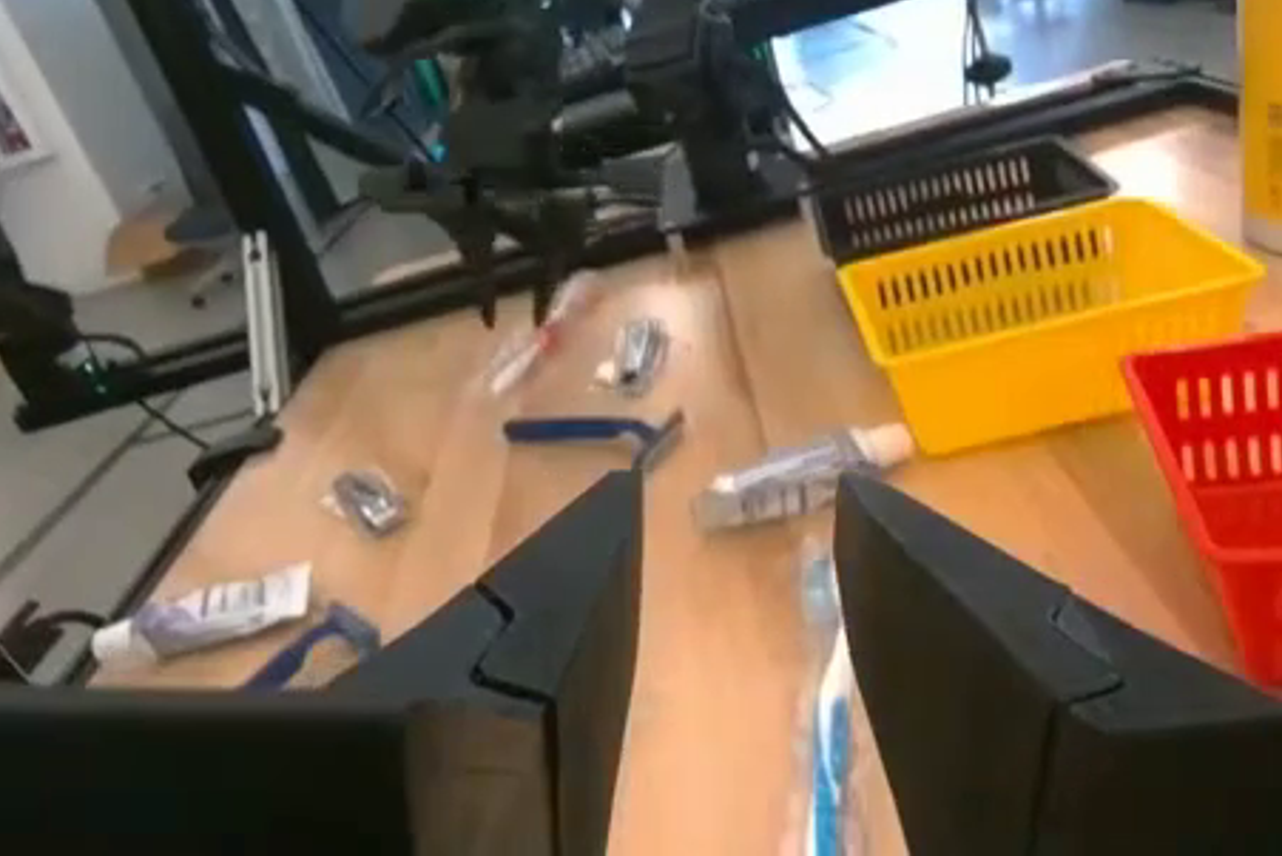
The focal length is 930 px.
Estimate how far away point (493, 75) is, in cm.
52.9
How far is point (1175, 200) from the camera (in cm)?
57.1
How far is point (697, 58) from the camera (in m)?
0.67
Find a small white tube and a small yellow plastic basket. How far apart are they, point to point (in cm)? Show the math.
Small white tube: at (225, 612), depth: about 42.0 cm
Small yellow plastic basket: at (965, 311), depth: about 46.6 cm
Gap across the image: about 37.9 cm
Depth gap = 46.6 - 42.0 = 4.6 cm
Total distance = sqrt(gap across the image^2 + depth gap^2) = sqrt(37.9^2 + 4.6^2) = 38.2 cm
